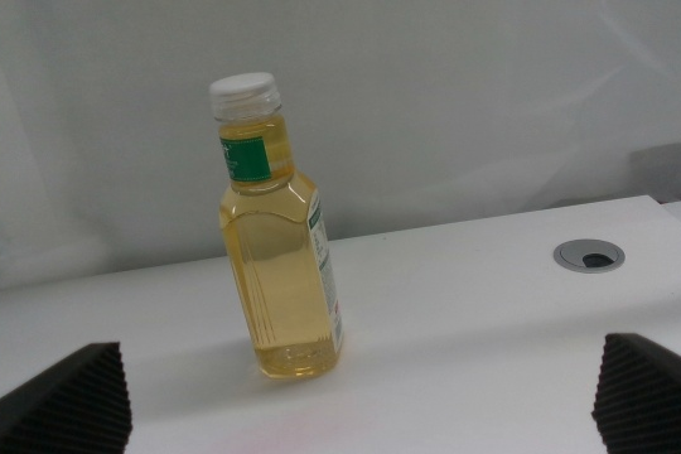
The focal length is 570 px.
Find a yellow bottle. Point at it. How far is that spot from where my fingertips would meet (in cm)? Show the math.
Where the fingertips would meet: pixel (371, 383), depth: about 11.9 cm
Yellow bottle: pixel (276, 233), depth: about 33.7 cm
Forward = object depth - fingertip depth = 33.7 - 11.9 = 21.8 cm
Right of the fingertips: about -4.3 cm
Down from the fingertips: about -3.0 cm
Straight-line distance = sqrt(forward^2 + right^2 + down^2) = sqrt(21.8^2 + (-4.3)^2 + (-3.0)^2) = 22.4 cm
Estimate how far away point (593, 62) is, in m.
0.555
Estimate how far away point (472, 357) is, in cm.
39.2
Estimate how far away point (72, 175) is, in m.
0.555
